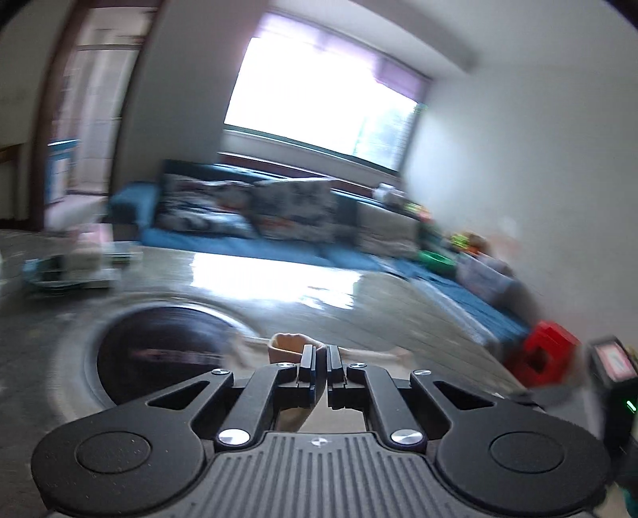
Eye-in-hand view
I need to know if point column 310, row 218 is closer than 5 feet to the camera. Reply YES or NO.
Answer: NO
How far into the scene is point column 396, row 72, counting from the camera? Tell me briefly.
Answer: About 8.6 feet from the camera.
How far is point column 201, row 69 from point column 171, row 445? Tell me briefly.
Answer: Around 7.4 feet.
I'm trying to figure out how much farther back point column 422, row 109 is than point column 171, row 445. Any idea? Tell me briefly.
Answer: Just about 9.3 feet.
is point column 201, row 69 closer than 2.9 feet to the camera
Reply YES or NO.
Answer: NO
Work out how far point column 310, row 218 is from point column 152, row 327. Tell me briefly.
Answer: Somewhere around 6.0 feet.
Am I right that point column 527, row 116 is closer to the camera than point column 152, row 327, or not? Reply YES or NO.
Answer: NO
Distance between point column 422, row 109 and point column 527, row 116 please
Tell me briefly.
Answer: I get 4.6 feet.
